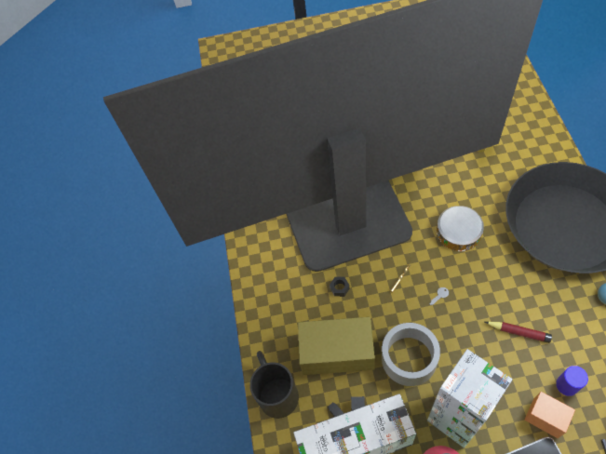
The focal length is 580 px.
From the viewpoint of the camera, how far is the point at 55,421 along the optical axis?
5.708 feet

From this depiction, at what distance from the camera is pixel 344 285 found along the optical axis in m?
1.079

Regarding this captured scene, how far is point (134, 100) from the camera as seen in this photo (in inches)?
28.85

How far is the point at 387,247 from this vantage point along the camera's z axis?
111.4 centimetres

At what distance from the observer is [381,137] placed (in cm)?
95.5

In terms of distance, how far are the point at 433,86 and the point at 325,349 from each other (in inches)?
17.88

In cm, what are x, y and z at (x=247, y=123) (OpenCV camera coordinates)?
(-7.9, -14.7, 82.9)

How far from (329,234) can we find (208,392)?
839 mm

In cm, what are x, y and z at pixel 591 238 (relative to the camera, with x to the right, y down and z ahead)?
(54.1, 2.2, 108.1)

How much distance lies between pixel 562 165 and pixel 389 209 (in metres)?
0.346

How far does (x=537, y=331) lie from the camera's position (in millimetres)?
991

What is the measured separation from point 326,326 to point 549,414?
374mm

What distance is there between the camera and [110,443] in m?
1.692

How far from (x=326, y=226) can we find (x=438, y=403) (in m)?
0.428

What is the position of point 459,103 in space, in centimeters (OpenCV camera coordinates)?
(25.5, -20.1, 94.7)

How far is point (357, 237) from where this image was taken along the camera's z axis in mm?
1124

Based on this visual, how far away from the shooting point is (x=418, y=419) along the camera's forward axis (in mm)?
954

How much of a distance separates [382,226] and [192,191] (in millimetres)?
395
